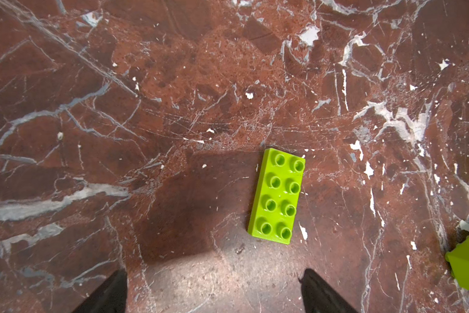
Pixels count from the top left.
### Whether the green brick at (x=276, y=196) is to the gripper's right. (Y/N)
Y

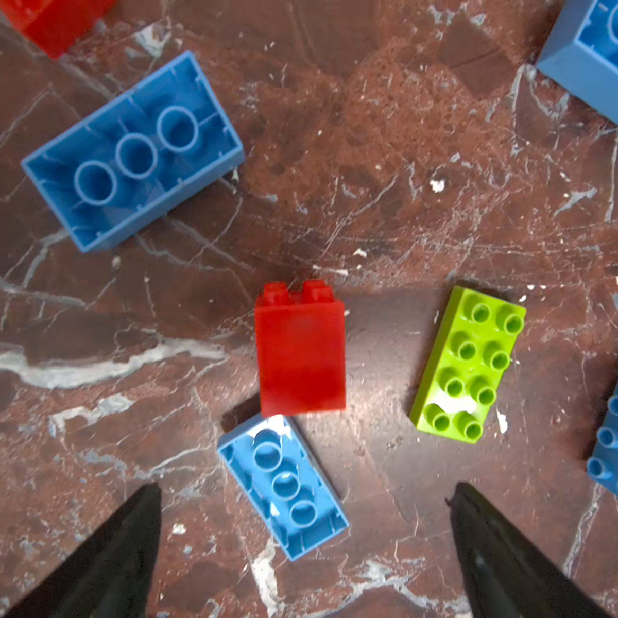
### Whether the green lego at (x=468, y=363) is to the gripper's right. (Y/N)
Y

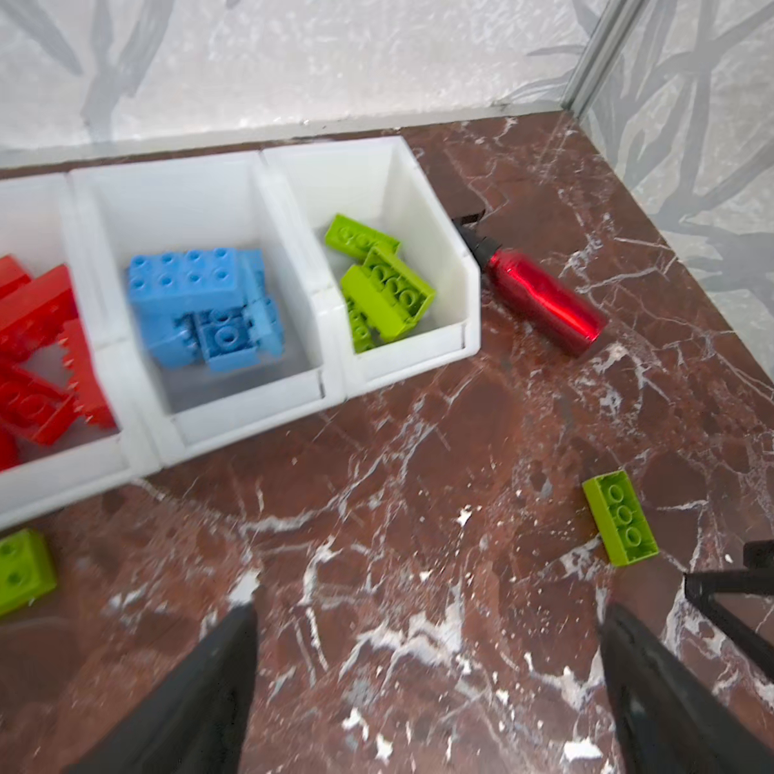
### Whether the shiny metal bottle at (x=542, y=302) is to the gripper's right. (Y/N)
Y

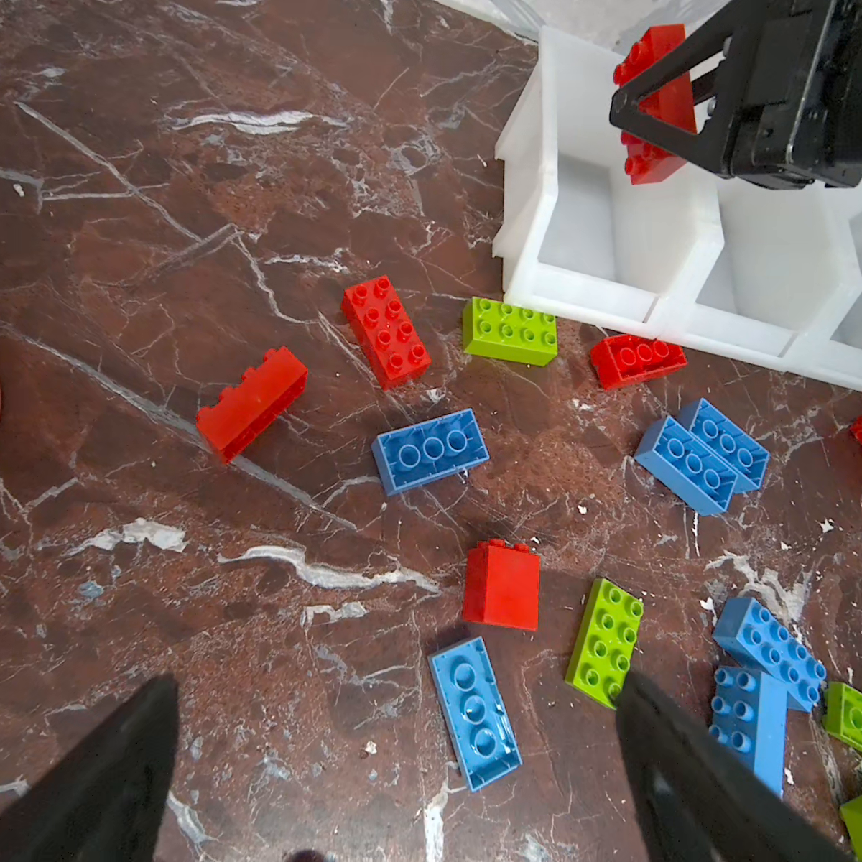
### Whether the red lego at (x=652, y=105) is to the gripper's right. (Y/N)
Y

